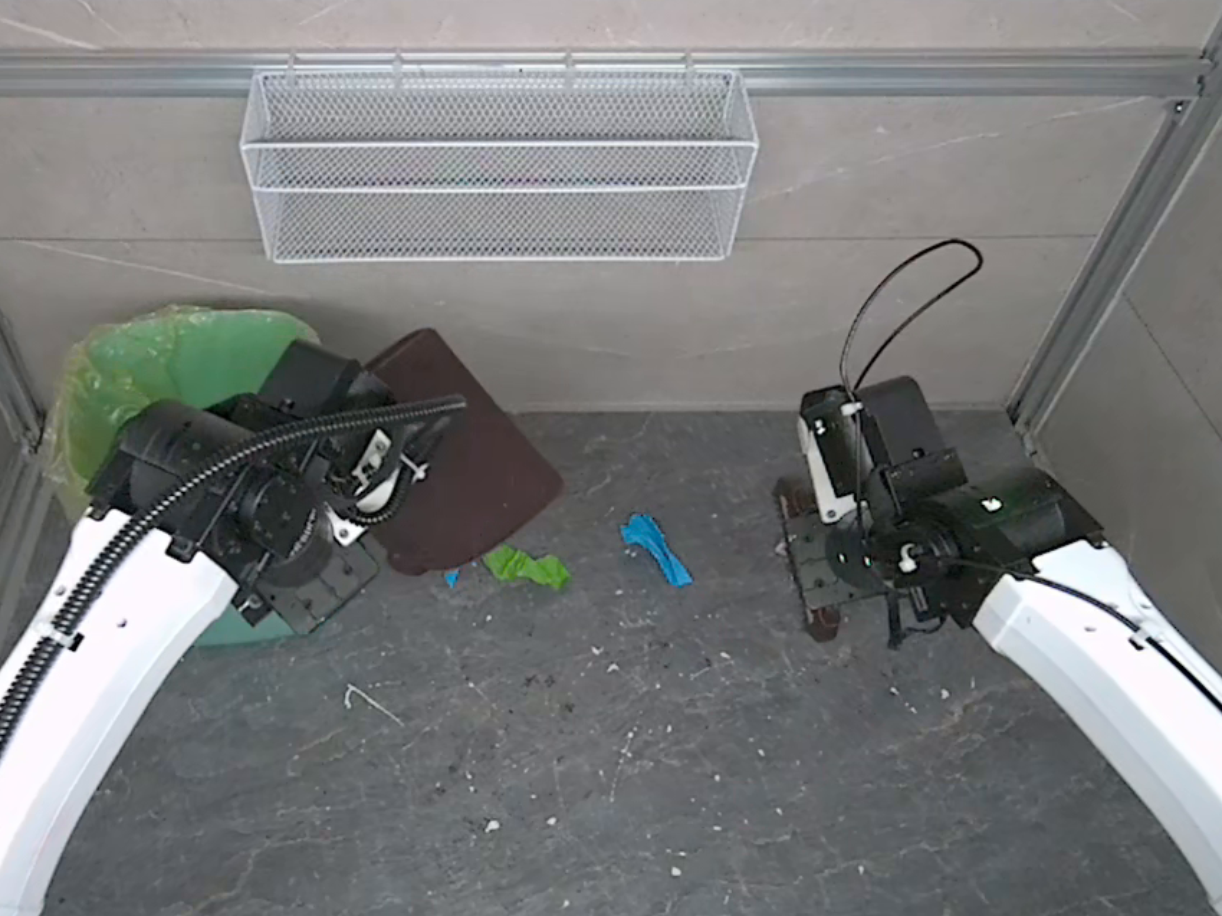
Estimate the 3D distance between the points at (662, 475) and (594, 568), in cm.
15.8
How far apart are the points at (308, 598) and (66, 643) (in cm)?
21.5
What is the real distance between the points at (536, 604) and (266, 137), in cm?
51.4
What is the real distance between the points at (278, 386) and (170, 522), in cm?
11.4
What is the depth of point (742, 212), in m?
0.92
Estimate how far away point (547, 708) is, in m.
0.99
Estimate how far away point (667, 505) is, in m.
1.15
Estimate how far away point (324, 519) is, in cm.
56.2
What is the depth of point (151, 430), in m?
0.48
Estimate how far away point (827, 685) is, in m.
1.01
